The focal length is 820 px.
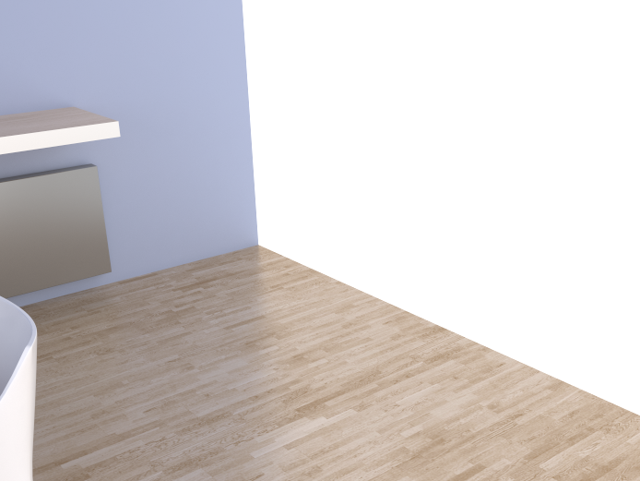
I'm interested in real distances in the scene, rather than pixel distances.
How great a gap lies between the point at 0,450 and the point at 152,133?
8.44ft

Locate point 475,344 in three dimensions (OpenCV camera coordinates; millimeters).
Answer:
(614, 412, 3186)

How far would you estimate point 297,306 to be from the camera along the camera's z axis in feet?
11.9

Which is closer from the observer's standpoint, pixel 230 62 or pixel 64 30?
pixel 64 30

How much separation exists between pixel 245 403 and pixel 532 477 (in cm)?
101

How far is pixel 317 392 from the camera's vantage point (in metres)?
2.88

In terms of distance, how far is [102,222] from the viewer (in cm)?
379

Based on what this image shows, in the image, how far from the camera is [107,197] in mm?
3856

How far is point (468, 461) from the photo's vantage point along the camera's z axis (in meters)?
2.44

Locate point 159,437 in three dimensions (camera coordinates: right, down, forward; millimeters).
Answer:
(-518, 634, 2654)

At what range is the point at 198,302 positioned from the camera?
3.70 meters

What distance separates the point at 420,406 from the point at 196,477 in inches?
31.1

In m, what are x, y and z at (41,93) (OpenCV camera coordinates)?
(-1.17, -0.62, 3.58)

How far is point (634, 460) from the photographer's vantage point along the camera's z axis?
2.40m

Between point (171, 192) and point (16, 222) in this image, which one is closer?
point (16, 222)

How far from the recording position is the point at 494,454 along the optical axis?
2466 millimetres

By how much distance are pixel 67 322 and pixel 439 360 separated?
5.24ft

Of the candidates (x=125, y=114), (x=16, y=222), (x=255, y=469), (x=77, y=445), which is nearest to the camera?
(x=255, y=469)

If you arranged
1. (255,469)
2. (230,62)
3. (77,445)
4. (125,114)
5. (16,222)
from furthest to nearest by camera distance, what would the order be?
(230,62) → (125,114) → (16,222) → (77,445) → (255,469)

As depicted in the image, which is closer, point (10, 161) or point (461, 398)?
point (461, 398)

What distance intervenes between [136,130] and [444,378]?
1883mm

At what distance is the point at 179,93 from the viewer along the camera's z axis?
395cm

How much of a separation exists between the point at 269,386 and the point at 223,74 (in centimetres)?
176
